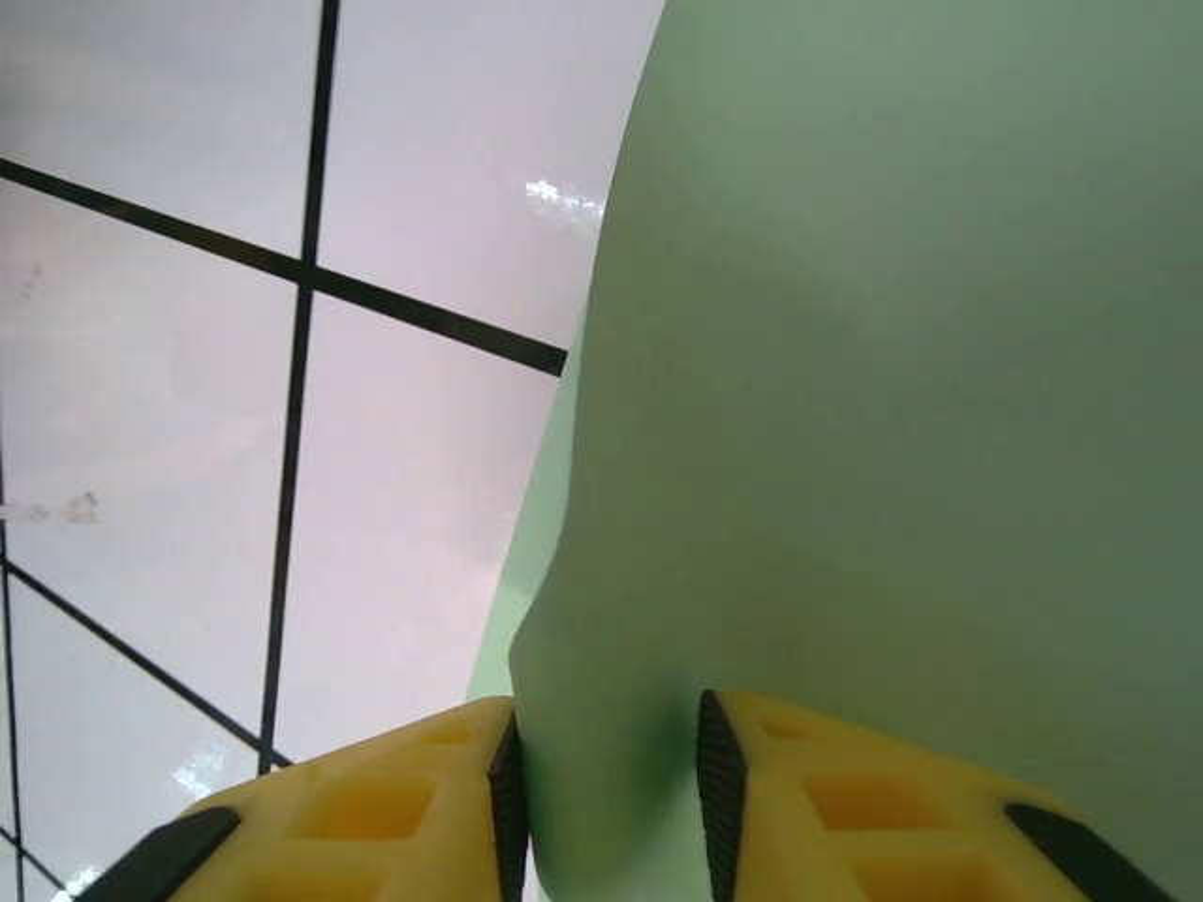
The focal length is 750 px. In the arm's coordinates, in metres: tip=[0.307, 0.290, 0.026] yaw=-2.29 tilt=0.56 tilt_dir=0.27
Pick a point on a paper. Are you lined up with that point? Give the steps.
Paper: at (905, 357)
Where the gripper would land: (651, 697)
Error right in the image ≈ 0.030 m
Error up in the image ≈ 0.046 m
Image right, in the arm's axes = (cos(yaw), sin(yaw)) = (cos(-2.29), sin(-2.29)) = (-0.659, -0.752)
Image up, in the arm's axes = (-sin(yaw), cos(yaw)) = (0.752, -0.659)
Move = error right × image right + error up × image up = 0.030 × (-0.659, -0.752) + 0.046 × (0.752, -0.659) = (0.015, -0.053) m
Target = tip + move = (0.307, 0.290) + (0.015, -0.053) = (0.322, 0.237) m
Distance to move = √(0.015² + (-0.053)²) = 0.055 m
Lined up (within 0.02 m)? 0.055 ≥ 0.02, so no
